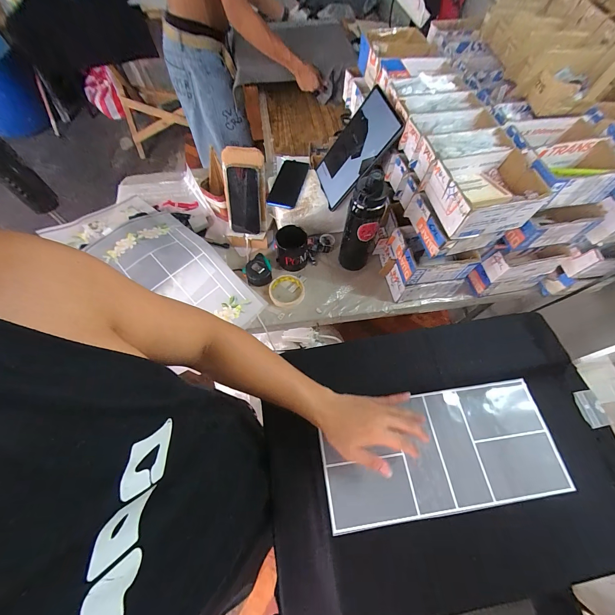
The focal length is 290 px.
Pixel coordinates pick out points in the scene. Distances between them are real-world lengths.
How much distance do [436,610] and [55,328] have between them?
1.866 feet

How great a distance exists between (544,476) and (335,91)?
146.4cm

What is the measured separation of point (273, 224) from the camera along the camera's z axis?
0.87m

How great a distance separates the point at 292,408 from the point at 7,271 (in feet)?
1.18

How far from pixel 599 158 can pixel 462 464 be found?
0.67 metres

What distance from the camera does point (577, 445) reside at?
504 mm

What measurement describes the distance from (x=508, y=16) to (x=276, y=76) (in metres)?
0.88

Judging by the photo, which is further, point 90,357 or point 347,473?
point 347,473

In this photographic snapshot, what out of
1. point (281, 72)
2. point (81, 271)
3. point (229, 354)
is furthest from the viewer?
point (281, 72)

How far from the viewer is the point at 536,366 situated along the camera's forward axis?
22.05 inches

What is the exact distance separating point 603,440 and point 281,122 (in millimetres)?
1363

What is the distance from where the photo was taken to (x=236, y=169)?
0.72 m

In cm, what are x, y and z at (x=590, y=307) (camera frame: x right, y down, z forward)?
(80.6, 0.1, 82.2)

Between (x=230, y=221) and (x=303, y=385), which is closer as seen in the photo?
(x=303, y=385)

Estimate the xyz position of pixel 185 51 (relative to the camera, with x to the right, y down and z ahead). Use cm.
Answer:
(-45.8, -96.4, 108.6)

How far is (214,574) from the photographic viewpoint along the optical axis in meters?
0.29

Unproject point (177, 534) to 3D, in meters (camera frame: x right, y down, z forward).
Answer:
(-0.112, 0.196, 0.248)

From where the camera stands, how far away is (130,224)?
836 millimetres

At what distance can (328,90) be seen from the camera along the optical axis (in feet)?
4.10

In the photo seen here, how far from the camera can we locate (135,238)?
0.78 m

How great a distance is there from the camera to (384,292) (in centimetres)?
80.5

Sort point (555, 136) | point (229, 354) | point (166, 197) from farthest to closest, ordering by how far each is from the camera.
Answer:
point (166, 197), point (555, 136), point (229, 354)

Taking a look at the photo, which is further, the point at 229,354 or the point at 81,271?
the point at 229,354
